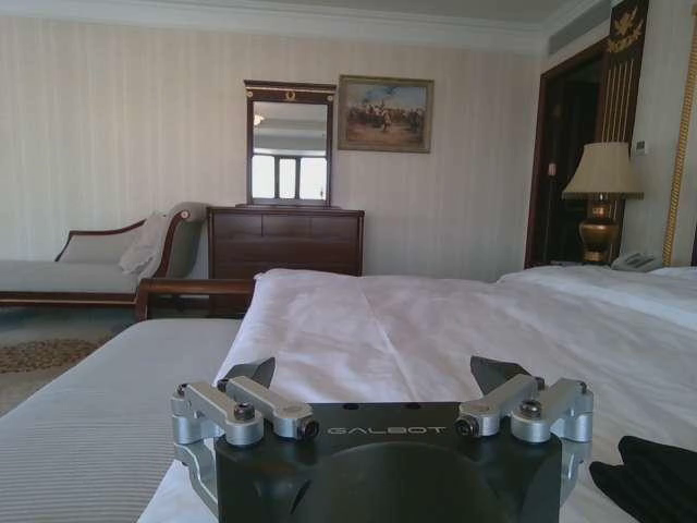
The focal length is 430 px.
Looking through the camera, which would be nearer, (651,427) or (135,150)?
(651,427)

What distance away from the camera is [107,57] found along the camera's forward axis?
3329 mm

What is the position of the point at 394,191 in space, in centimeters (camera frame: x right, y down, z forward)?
(37.8, -65.9, 371.4)

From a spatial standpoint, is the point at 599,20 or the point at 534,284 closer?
the point at 534,284

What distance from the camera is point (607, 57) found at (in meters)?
2.828

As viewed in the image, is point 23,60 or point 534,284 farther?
point 23,60

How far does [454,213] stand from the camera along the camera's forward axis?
3.795 meters

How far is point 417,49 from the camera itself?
11.720 ft

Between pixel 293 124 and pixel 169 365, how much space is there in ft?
9.012

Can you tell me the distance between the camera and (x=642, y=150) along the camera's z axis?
2.555 m

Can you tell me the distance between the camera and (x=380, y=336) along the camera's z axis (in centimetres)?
89.3

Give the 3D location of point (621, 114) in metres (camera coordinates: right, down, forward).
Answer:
(1.715, -0.969, 2.708)

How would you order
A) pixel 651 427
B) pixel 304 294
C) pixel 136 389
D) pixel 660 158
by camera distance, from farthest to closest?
pixel 660 158 > pixel 304 294 > pixel 136 389 > pixel 651 427

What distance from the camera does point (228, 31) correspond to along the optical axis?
340.1 centimetres

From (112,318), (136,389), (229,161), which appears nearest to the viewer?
(136,389)

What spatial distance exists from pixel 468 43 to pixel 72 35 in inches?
124.27

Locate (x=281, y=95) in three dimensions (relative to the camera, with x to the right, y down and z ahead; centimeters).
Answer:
(-55.8, -138.4, 344.3)

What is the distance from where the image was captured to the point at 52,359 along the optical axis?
2.389 metres

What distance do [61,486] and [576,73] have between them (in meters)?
4.045

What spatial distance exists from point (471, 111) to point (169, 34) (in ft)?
8.315

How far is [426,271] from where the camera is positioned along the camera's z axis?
12.590ft

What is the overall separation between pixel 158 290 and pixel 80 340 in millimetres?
1404

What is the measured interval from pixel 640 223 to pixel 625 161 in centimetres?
40.3
